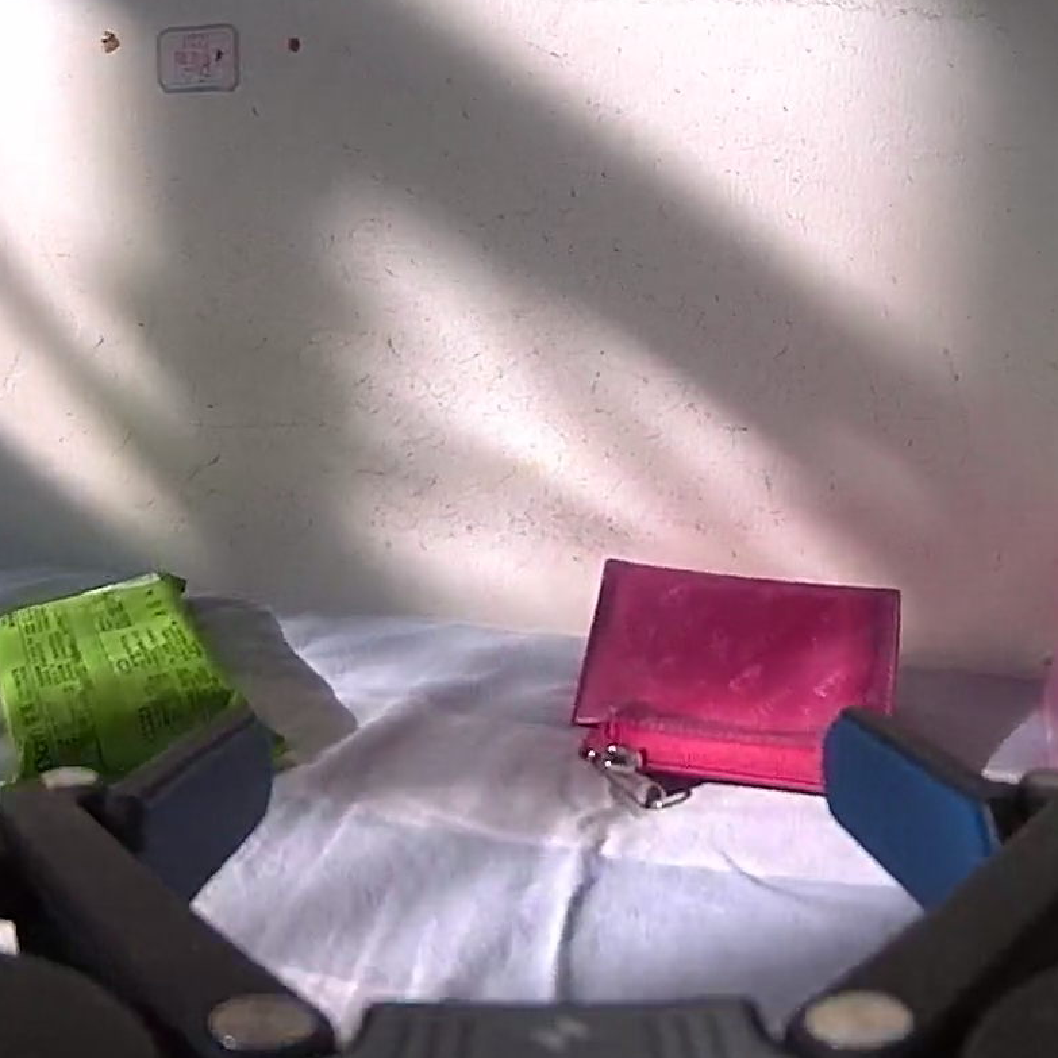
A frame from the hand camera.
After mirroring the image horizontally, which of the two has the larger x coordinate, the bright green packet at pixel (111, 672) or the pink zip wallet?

The bright green packet

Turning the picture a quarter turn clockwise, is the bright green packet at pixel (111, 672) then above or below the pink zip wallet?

Above

